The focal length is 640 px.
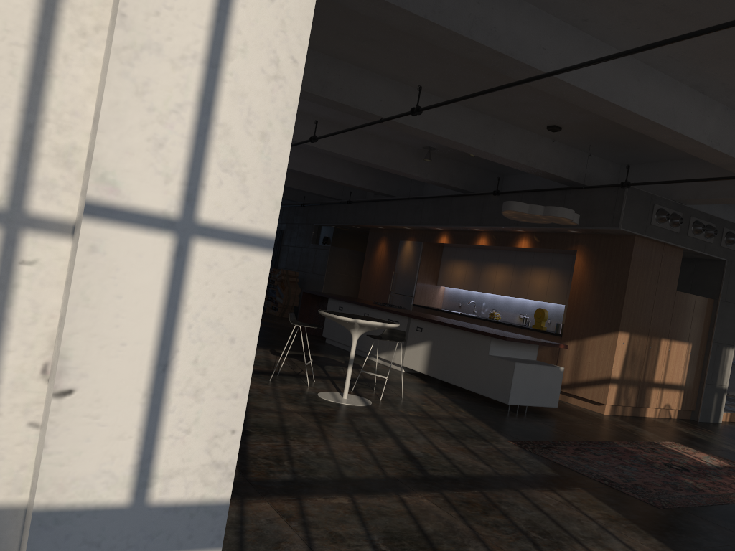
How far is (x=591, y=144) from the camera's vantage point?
9573 mm

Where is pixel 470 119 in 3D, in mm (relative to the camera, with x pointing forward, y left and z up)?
(8847, -1055, 2367)

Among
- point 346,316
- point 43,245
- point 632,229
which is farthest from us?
point 632,229

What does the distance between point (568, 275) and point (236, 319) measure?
33.7 feet

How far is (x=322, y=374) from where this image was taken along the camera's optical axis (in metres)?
8.75

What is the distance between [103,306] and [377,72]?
721cm

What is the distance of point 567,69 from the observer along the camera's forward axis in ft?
16.9

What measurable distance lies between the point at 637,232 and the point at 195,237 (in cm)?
886

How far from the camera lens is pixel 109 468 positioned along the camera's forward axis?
134 centimetres

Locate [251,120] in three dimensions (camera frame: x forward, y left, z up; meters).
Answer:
(1.42, 0.32, 0.38)

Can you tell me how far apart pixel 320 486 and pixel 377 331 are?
704 cm

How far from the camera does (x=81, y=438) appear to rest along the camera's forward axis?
130cm

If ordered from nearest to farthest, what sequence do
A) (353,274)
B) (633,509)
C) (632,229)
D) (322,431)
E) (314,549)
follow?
(314,549) → (633,509) → (322,431) → (632,229) → (353,274)

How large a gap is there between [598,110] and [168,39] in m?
5.88

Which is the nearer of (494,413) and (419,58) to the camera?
(419,58)

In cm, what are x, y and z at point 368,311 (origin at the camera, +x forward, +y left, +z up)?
(1151, 47, -40)

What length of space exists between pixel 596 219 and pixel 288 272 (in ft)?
33.3

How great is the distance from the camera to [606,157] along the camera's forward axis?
1017 cm

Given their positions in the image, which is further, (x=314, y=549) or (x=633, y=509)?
(x=633, y=509)

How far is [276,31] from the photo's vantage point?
1432 millimetres

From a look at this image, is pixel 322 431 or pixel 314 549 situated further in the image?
pixel 322 431

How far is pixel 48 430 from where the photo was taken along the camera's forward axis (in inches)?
49.9

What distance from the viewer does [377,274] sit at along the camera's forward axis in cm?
1565
